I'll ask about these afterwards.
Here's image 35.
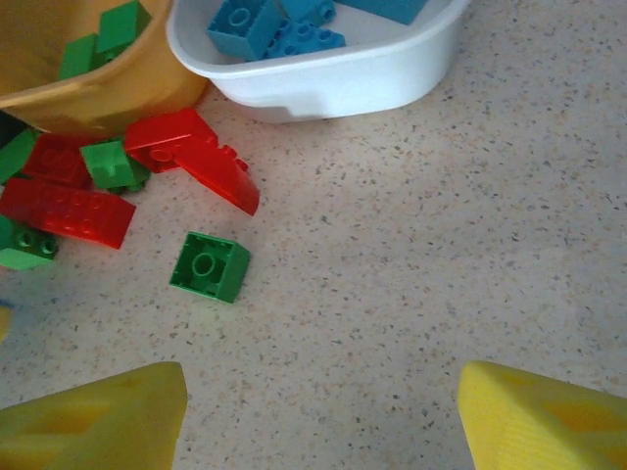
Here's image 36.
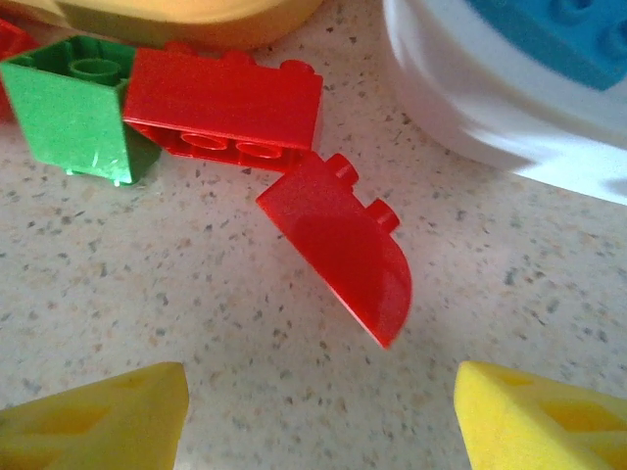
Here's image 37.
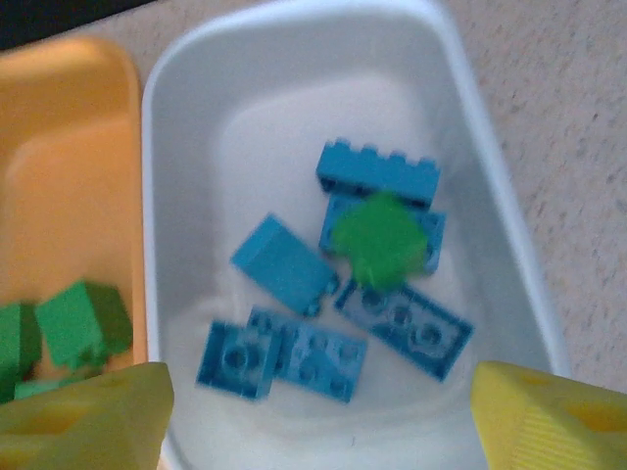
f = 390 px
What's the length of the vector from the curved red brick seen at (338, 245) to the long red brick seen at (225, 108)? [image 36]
Around 4.4cm.
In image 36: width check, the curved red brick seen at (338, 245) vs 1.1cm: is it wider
Yep
